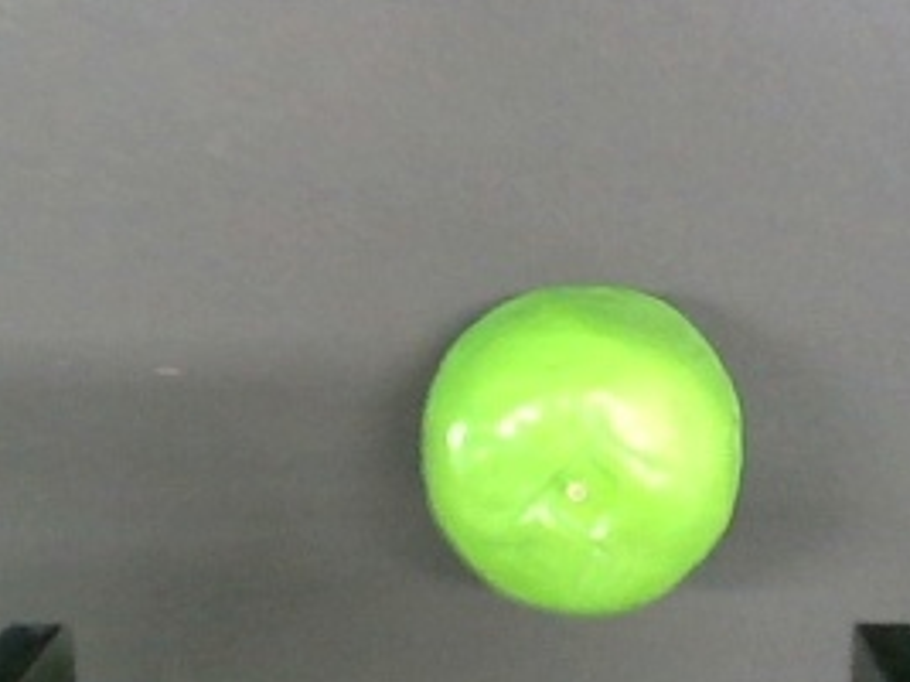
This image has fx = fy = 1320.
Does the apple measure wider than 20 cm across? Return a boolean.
False
